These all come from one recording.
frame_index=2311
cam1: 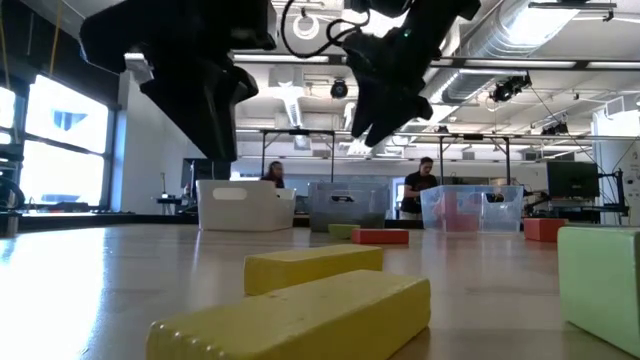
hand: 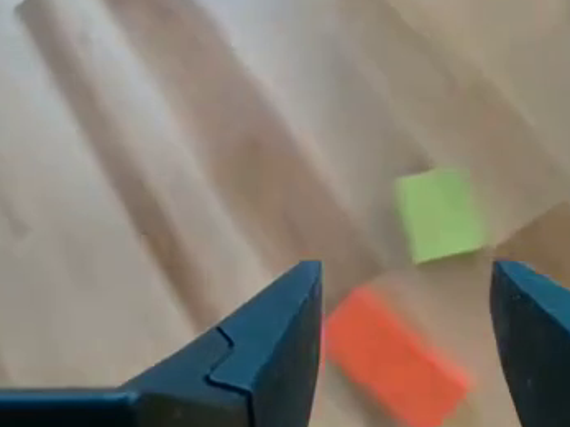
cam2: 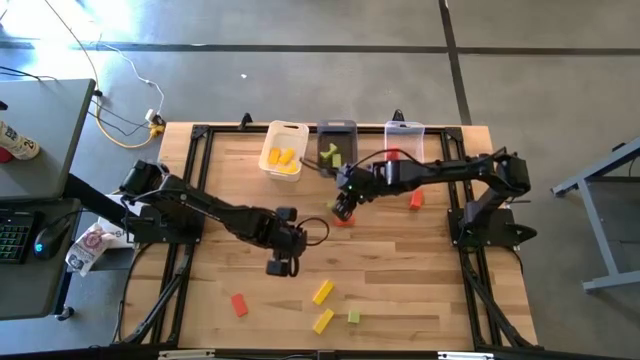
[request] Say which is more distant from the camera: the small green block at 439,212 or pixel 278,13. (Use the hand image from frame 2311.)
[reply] pixel 278,13
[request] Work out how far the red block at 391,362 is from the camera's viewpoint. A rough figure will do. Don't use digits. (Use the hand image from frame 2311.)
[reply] twenty-one centimetres
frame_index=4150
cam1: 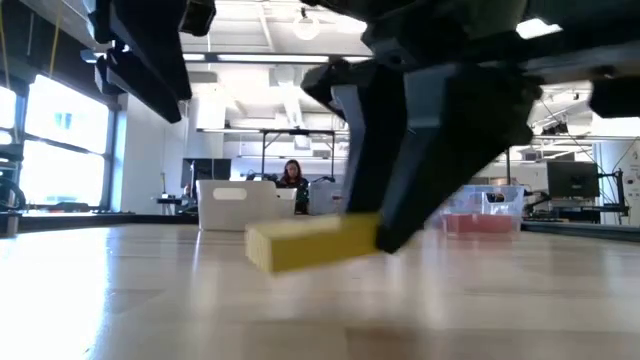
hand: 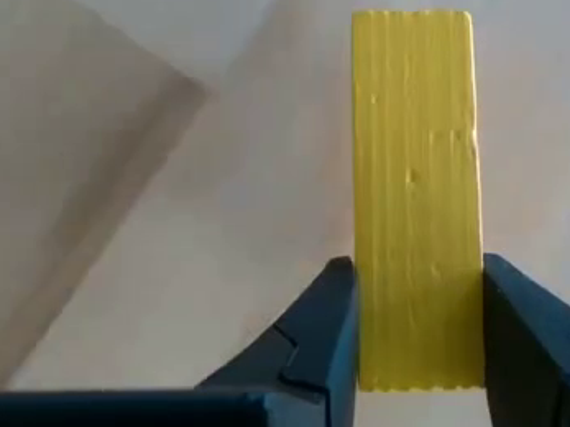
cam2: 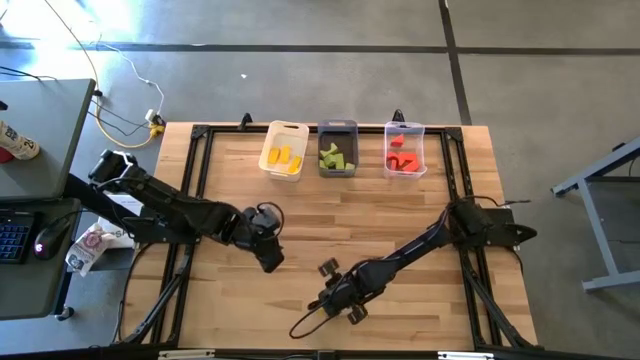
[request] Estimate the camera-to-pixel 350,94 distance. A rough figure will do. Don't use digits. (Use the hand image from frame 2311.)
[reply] twenty-four centimetres
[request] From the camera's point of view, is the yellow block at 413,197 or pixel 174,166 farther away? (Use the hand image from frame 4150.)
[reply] pixel 174,166
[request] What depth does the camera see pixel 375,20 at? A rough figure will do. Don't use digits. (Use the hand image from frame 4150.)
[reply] nine centimetres
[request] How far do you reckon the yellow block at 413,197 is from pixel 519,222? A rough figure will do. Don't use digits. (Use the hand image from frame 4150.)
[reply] five centimetres
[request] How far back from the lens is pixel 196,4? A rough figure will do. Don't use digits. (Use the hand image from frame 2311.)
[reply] twenty-seven centimetres
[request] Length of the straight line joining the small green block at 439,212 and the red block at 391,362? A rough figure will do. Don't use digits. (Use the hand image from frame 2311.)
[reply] six centimetres
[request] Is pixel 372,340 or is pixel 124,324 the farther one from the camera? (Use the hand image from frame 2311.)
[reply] pixel 124,324
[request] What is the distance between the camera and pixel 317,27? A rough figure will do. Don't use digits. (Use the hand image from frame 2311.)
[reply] twenty-five centimetres
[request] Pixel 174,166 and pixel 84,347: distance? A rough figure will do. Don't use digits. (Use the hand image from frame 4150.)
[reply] four centimetres
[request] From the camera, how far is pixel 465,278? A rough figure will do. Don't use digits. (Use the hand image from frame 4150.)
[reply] nine centimetres
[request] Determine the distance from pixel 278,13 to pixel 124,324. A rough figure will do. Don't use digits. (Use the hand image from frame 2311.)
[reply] sixteen centimetres
